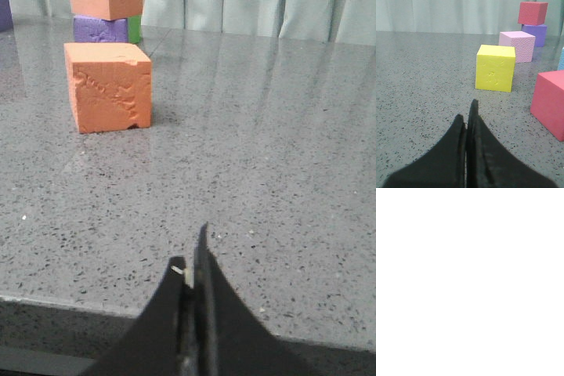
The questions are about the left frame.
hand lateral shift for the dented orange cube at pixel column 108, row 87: 0.067 m to the left
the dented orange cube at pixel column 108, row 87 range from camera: 0.313 m
